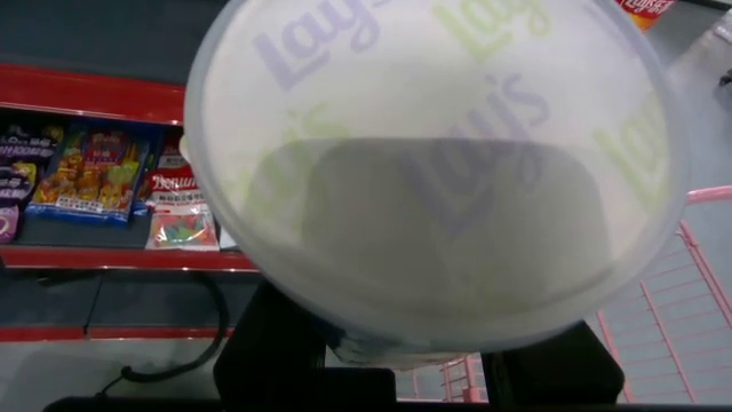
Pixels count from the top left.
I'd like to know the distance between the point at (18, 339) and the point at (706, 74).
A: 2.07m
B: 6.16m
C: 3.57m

C

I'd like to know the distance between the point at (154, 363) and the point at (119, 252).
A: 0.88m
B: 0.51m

B

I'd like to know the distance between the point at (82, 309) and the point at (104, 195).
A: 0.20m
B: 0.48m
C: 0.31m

B

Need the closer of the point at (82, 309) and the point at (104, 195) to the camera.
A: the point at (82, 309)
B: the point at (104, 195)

B

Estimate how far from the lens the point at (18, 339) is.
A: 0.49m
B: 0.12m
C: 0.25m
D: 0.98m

D

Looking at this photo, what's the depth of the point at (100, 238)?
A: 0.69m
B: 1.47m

A

